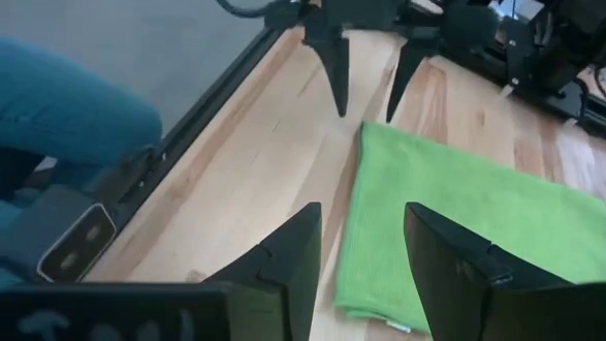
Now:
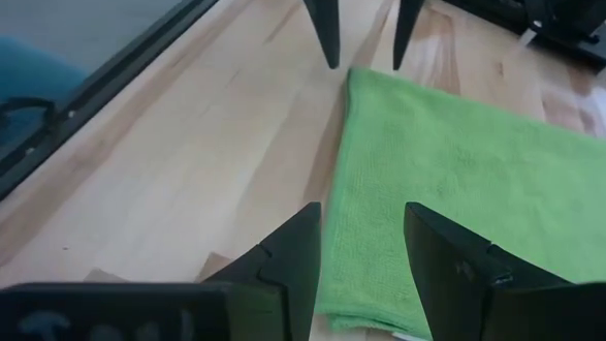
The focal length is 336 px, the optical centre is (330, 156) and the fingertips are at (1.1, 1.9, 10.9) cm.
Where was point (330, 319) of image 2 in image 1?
[345, 311]
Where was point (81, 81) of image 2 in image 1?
[169, 130]
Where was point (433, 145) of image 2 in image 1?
[422, 185]
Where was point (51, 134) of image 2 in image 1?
[153, 172]
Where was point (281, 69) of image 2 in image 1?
[310, 120]
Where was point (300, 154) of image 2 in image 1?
[324, 192]
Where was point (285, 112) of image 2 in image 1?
[313, 156]
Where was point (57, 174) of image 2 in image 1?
[161, 202]
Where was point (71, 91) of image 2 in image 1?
[164, 139]
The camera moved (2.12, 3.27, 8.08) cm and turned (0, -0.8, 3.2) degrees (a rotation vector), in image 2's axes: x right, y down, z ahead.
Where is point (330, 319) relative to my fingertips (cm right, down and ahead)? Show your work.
In image 1: (345, 311)
Lens distortion: small
Without the rotation = (345, 311) rotated by (0, 0.8, -3.2) degrees = (358, 310)
Shift in x = 358 - 330 = 28 px
Pixels from centre = 358 - 330 = 28 px
Depth = (focal length * move right - pixels from centre * move ahead) / shift = (336 * 2.12 - 28 * 8.08) / 28 = (712.32 - 226.24) / 28 = 486.08 / 28 = 17.4 cm
Right of the camera = (x - centre x) * depth / focal length = (330 - 330) * 17.4 / 336 = 0.0 cm
Down from the camera = (y - centre y) * depth / focal length = (319 - 156) * 17.4 / 336 = 8.4 cm
From the fingertips = (right, down, depth) - fingertips = (0.0, 8.4, 17.4) - (1.1, 1.9, 10.9) = (-1.1, 6.5, 6.5) cm
Between the fingers? no
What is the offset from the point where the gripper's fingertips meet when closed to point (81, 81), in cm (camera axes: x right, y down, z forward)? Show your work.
In image 1: (169, 130)
Lens distortion: small
Without the rotation = (169, 130) rotated by (0, 0.8, -3.2) degrees = (174, 139)
Shift in x = 174 - 81 = 93 px
Pixels from centre = 174 - 330 = -156 px
Depth = (focal length * move right - pixels from centre * move ahead) / shift = (336 * 2.12 - (-156) * 8.08) / 93 = (712.32 - (-1260.48)) / 93 = 1972.8 / 93 = 21.2 cm
Right of the camera ≈ -16.0 cm
Down from the camera ≈ -4.8 cm
From the fingertips = (right, down, depth) - fingertips = (-16.0, -4.8, 21.2) - (1.1, 1.9, 10.9) = (-17.1, -6.7, 10.3) cm
Between the fingers? no
